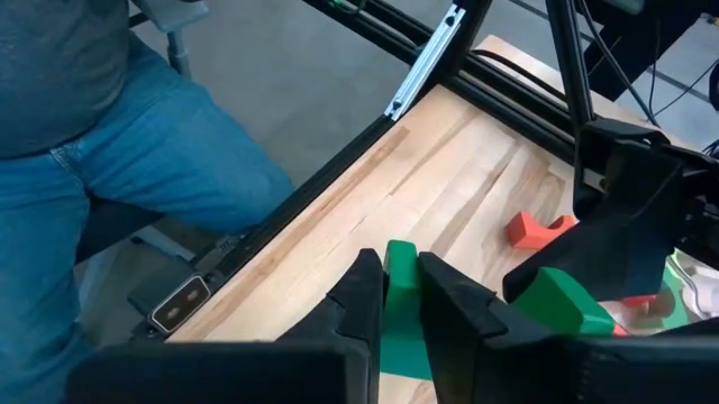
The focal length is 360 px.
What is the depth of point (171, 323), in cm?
27.7
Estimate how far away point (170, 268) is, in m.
0.268
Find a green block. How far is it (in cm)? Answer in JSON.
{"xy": [402, 348], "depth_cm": 10.1}
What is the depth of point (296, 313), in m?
0.318
